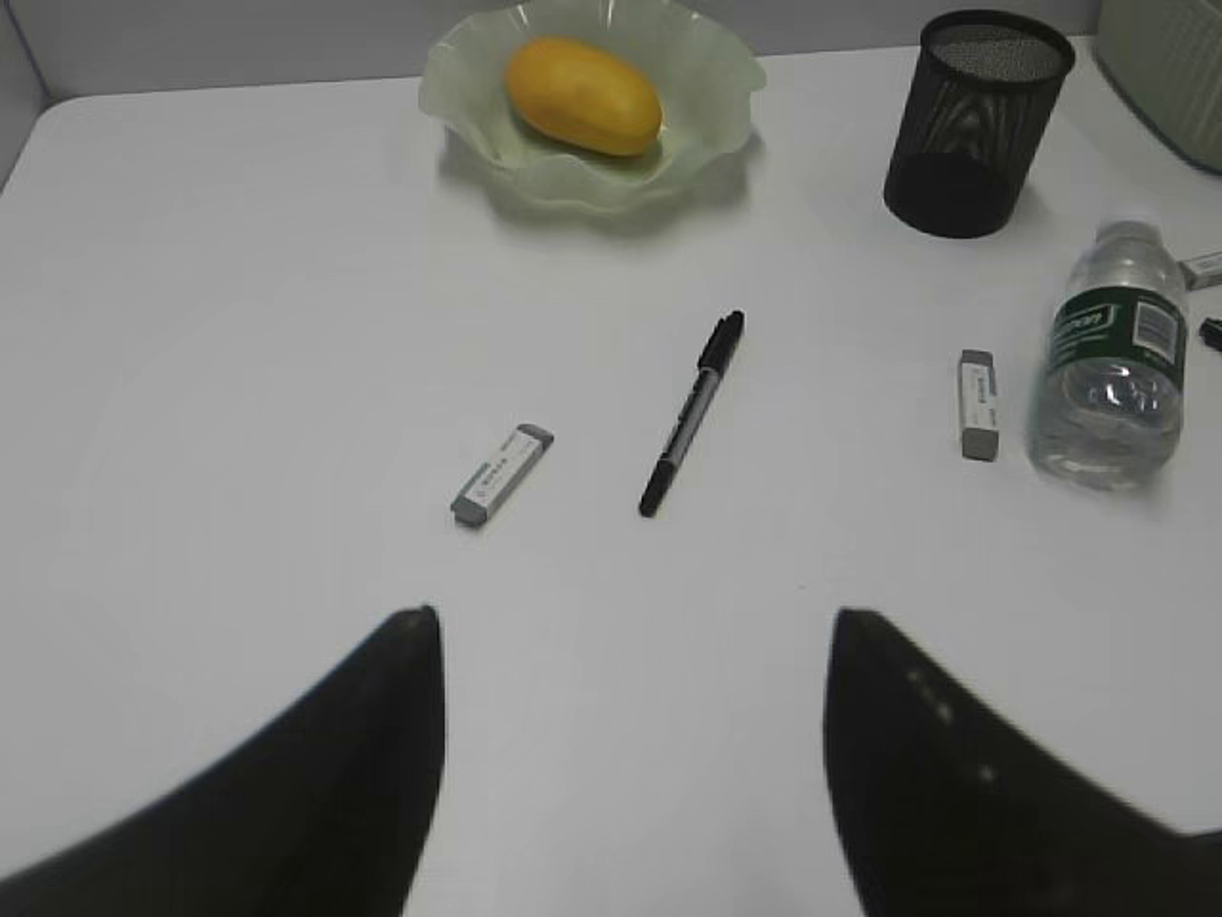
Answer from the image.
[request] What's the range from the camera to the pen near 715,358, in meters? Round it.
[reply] 0.48 meters
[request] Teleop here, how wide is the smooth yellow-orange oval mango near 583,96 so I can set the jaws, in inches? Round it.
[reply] 2 inches
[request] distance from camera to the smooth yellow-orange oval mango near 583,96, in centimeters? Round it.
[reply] 57 centimeters
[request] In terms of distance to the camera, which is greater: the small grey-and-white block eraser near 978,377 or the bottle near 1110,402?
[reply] the small grey-and-white block eraser
